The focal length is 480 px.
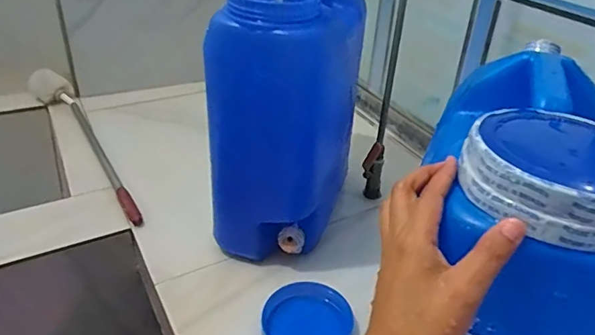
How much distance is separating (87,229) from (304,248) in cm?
35.6

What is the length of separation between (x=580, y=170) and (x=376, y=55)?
0.869 m

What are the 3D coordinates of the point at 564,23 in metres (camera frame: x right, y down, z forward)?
(0.405, -0.219, 0.704)

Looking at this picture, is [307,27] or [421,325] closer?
[421,325]

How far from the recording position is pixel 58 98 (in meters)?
1.142

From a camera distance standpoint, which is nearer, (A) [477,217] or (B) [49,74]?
(A) [477,217]

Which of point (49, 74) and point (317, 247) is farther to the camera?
point (49, 74)

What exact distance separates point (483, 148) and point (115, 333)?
2.938 ft

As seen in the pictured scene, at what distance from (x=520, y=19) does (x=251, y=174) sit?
1.650 ft

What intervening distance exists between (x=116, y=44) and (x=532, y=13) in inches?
37.33

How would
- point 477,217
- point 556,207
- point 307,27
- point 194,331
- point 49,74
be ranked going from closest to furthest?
point 556,207 → point 477,217 → point 307,27 → point 194,331 → point 49,74

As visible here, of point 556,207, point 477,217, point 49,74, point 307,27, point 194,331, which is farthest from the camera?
point 49,74

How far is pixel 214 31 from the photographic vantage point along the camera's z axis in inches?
22.74

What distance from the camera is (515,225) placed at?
11.20 inches

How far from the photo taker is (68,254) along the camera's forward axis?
792 millimetres

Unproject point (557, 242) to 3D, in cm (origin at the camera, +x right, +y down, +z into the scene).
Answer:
(15.5, 4.4, 28.2)

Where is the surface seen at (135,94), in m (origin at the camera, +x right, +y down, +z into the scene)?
(-0.401, -0.183, 1.205)

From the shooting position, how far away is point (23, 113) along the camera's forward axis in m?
1.111

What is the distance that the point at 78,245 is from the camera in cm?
78.8

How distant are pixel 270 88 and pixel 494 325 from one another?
405mm

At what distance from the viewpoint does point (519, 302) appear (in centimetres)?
30.9

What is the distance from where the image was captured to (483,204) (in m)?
0.305

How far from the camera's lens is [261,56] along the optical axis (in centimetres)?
59.6
